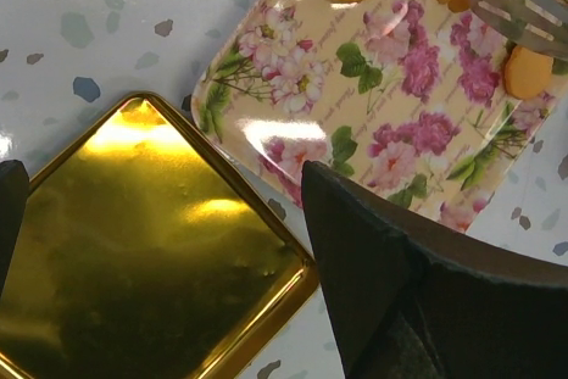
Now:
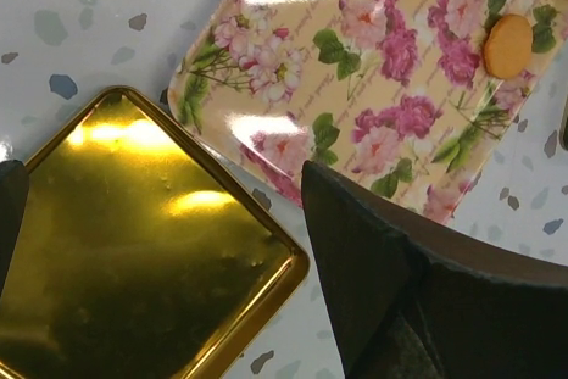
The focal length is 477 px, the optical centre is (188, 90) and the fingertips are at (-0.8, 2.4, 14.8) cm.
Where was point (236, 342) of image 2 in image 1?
[245, 350]
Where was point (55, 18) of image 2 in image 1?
[82, 21]
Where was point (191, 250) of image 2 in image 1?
[205, 257]
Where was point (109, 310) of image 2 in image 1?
[120, 314]
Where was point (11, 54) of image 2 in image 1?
[37, 55]
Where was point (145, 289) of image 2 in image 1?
[157, 294]
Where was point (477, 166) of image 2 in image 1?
[491, 185]
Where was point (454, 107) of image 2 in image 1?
[471, 125]
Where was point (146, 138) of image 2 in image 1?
[166, 144]
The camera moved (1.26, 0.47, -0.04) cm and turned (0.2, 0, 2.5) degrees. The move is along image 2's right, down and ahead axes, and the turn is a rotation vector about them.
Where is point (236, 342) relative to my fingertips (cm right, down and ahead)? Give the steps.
Same point in image 1: (245, 350)
Lens distortion: small
With the camera's turn undone = (245, 350) rotated by (-0.2, 0, -2.5) degrees = (256, 349)
Parallax in x = 256 − 236 = 20 px
Pixels from centre = 256 − 188 = 68 px
Depth = (focal length × move right − pixels from centre × move ahead) ÷ parallax = (477 × 1.26 − 68 × (-0.04)) ÷ 20 = (601.02 − (-2.72)) ÷ 20 = 603.74 ÷ 20 = 30.2 cm
Right of the camera ≈ 3.1 cm
Down from the camera ≈ 16.1 cm
From the fingertips = (right, down, depth) − fingertips = (3.1, 16.1, 30.2) − (-0.8, 2.4, 14.8) = (3.9, 13.7, 15.4) cm
Between the fingers? no
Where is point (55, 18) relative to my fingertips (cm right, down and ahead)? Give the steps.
Same point in image 1: (82, 21)
Lens distortion: small
With the camera's turn undone = (82, 21) rotated by (-0.2, 0, -2.5) degrees = (79, 27)
Parallax in x = 79 − 55 = 24 px
Pixels from centre = 79 − 188 = -109 px
Depth = (focal length × move right − pixels from centre × move ahead) ÷ parallax = (477 × 1.26 − (-109) × (-0.04)) ÷ 24 = (601.02 − 4.36) ÷ 24 = 596.66 ÷ 24 = 24.9 cm
Right of the camera = (x − centre x) × depth ÷ focal length = (55 − 188) × 24.9 ÷ 477 = -6.9 cm
Down from the camera = (y − centre y) × depth ÷ focal length = (18 − 90) × 24.9 ÷ 477 = -3.8 cm
From the fingertips = (right, down, depth) − fingertips = (-6.9, -3.8, 24.9) − (-0.8, 2.4, 14.8) = (-6.1, -6.2, 10.1) cm
Between the fingers? no
